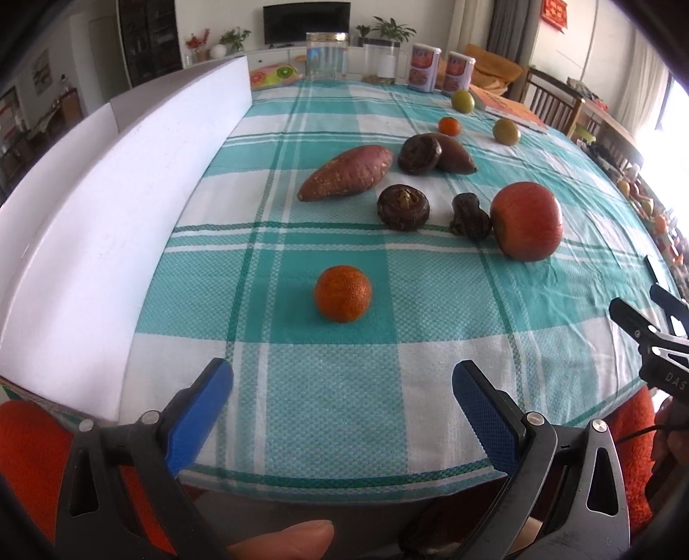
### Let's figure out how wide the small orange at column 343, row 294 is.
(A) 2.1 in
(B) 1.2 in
B

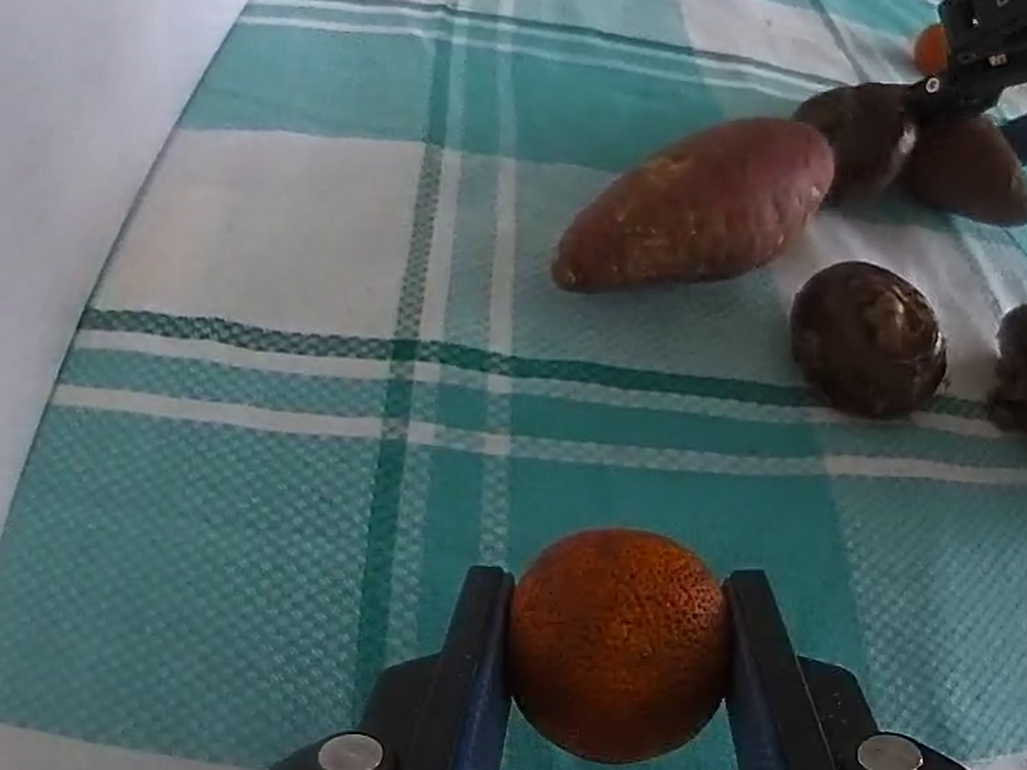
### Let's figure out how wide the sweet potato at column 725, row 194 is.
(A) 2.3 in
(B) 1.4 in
B

